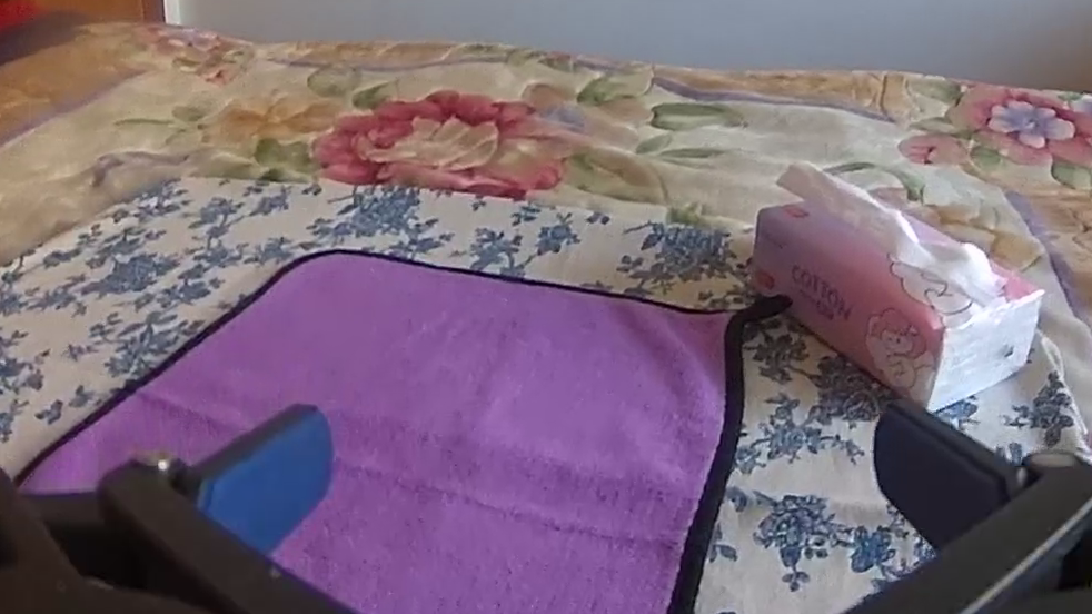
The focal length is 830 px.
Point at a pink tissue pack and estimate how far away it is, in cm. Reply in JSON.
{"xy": [939, 323], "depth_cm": 37.0}
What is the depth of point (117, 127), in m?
0.753
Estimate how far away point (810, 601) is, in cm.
27.8
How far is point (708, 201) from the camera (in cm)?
67.2
